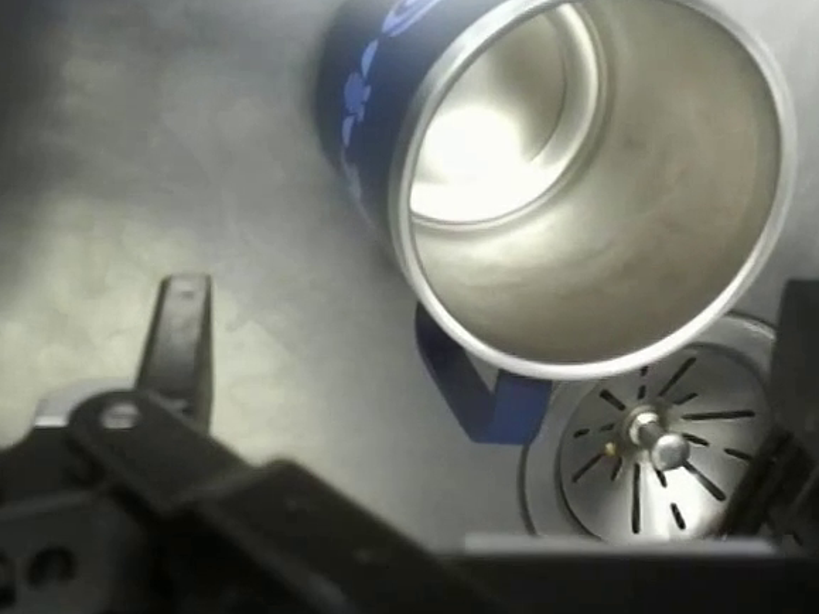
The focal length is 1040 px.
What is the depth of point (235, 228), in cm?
30.9
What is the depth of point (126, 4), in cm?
28.3
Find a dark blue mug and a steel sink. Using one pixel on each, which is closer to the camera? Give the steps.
Dark blue mug: pixel (378, 87), depth ~ 23.1 cm
Steel sink: pixel (10, 299), depth ~ 30.4 cm
Comparison: 23.1 < 30.4
Answer: dark blue mug
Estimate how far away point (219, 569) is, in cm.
9.1
